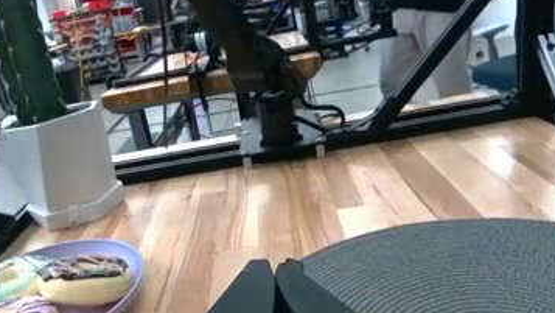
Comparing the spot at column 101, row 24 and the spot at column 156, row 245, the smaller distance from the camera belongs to the spot at column 156, row 245.
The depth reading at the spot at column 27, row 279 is 43 centimeters.
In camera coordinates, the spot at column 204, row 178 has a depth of 75 centimeters.
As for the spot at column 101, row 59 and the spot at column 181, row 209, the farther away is the spot at column 101, row 59.
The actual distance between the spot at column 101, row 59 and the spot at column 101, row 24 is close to 26 centimeters.
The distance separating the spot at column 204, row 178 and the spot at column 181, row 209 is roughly 11 centimeters.
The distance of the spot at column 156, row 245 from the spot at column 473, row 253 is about 33 centimeters.
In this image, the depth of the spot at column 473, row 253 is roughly 43 centimeters.
